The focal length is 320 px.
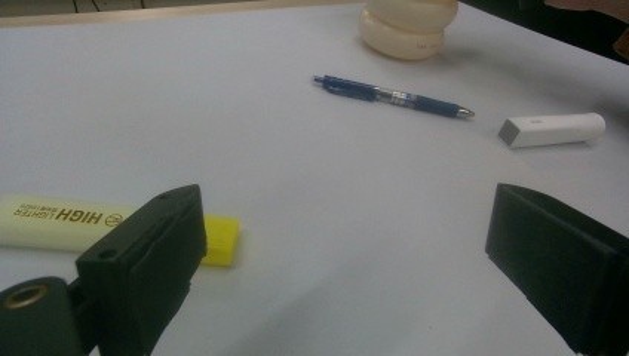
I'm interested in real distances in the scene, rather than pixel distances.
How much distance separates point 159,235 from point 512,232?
85mm

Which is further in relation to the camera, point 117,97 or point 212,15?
point 212,15

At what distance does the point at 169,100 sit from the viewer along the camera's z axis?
249 millimetres

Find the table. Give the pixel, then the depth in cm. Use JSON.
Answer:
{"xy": [356, 223], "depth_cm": 18.4}

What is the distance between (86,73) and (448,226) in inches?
11.77

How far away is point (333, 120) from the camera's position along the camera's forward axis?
25.6 centimetres

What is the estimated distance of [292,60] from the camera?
1.071ft

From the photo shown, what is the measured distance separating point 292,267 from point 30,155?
0.17m

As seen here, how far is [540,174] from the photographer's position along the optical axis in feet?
0.79

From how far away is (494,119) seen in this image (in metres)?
0.29

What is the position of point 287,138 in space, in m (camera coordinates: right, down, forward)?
(-0.019, -0.028, 0.233)

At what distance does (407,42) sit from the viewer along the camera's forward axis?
33.8cm

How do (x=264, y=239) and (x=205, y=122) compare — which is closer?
(x=264, y=239)

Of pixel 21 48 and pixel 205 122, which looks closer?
pixel 205 122

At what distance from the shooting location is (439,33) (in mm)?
342

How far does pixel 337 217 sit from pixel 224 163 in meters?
0.08

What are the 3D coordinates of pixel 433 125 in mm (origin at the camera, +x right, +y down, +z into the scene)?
(102, -44, 272)

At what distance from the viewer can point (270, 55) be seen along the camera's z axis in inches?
12.90
